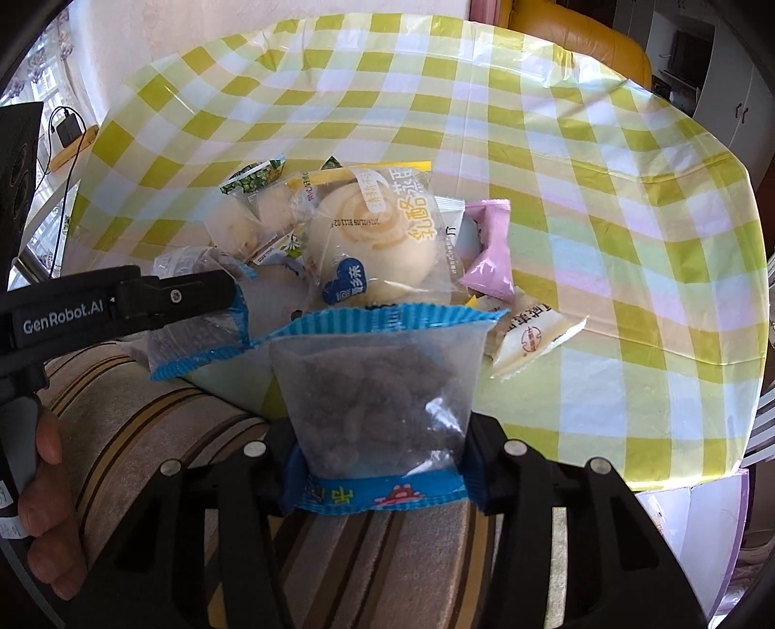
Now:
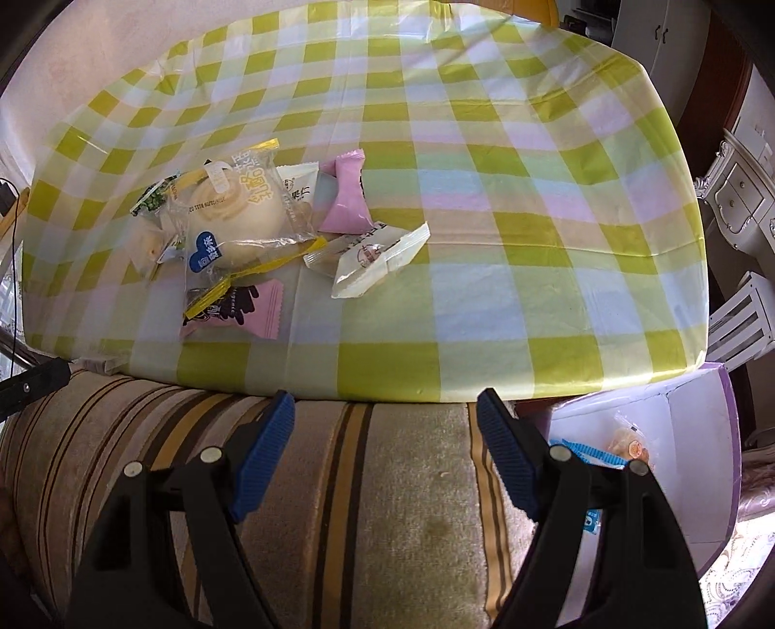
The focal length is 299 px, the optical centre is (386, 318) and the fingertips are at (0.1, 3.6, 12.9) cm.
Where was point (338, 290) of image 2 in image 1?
[495, 371]
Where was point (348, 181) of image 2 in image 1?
[497, 235]
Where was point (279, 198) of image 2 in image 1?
[441, 241]
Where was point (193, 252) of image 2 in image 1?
[331, 278]
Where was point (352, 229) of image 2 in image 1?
[494, 291]
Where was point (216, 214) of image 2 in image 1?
[365, 237]
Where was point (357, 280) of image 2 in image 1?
[517, 364]
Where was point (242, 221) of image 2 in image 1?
[396, 257]
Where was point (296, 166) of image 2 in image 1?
[443, 199]
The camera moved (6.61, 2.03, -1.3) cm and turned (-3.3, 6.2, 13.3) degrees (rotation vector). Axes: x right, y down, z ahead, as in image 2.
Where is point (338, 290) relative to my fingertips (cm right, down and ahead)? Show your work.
Same point in image 1: (495, 371)
Lens distortion: small
With the camera's turn undone = (495, 371) rotated by (3.3, -6.2, -13.3) degrees = (466, 330)
Shift in x = 466 - 338 = 128 px
Pixels from centre = 466 - 386 = 80 px
Depth = (focal length * move right - pixels from centre * move ahead) / shift = (299 * 6.61 - 80 * (-1.3)) / 128 = (1976.39 - (-104)) / 128 = 2080.39 / 128 = 16.3 cm
Right of the camera = (x - centre x) * depth / focal length = (338 - 386) * 16.3 / 299 = -2.6 cm
Down from the camera = (y - centre y) * depth / focal length = (290 - 318) * 16.3 / 299 = -1.5 cm
From the fingertips = (right, down, depth) - fingertips = (-2.6, -1.5, 16.3) - (0.1, 3.6, 12.9) = (-2.7, -5.1, 3.4) cm
Between the fingers? no
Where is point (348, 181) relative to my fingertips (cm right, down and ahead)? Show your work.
Same point in image 1: (497, 235)
Lens distortion: too large to triangulate
Depth ≈ 19.8 cm
Right of the camera ≈ -2.8 cm
Down from the camera ≈ -9.9 cm
From the fingertips = (right, down, depth) - fingertips = (-2.8, -9.9, 19.8) - (0.1, 3.6, 12.9) = (-2.9, -13.5, 6.9) cm
Between the fingers? no
